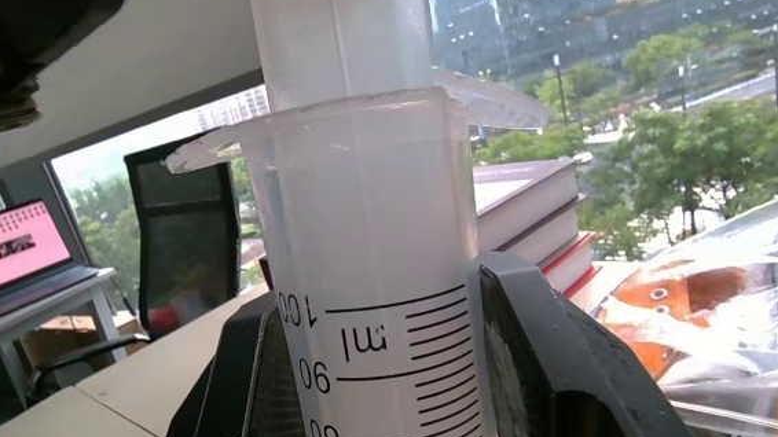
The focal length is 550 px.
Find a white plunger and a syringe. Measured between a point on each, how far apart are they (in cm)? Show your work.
White plunger: pixel (334, 13), depth ≈ 7.6 cm
Syringe: pixel (382, 309), depth ≈ 8.0 cm
Offset across the image ≈ 4.3 cm
Depth offset = 8.0 − 7.6 = 0.4 cm
Straight-line distance = √(offset across the image² + depth offset²) = √(4.3² + 0.4²) = 4.3 cm
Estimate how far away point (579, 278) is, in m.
0.491
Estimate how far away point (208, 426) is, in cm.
6.5
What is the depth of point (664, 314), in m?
0.289
